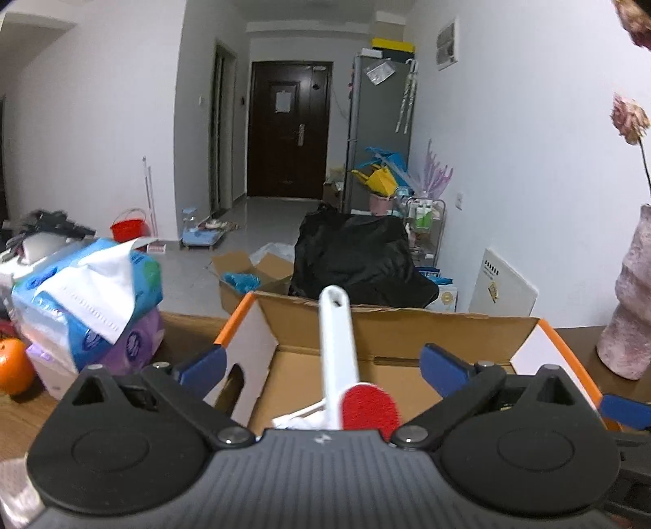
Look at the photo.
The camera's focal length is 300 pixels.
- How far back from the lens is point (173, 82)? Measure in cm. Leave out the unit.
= 184.5
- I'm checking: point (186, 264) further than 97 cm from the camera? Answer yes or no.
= Yes.
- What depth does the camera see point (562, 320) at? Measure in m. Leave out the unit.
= 0.703
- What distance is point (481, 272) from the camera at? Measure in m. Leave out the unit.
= 1.240
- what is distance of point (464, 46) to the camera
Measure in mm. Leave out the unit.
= 1265
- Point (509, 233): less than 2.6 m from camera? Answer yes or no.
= Yes.
